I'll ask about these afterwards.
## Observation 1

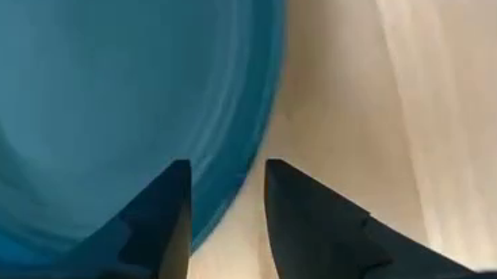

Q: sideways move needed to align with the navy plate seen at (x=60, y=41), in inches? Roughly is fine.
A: Left: 2 inches.
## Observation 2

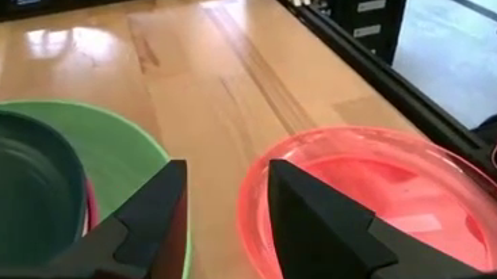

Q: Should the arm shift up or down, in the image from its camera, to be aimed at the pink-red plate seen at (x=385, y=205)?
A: Down.
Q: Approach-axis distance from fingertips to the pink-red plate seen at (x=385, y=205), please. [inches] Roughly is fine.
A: 5 inches.
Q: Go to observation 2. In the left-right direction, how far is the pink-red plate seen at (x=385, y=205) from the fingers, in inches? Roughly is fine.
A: Right: 4 inches.
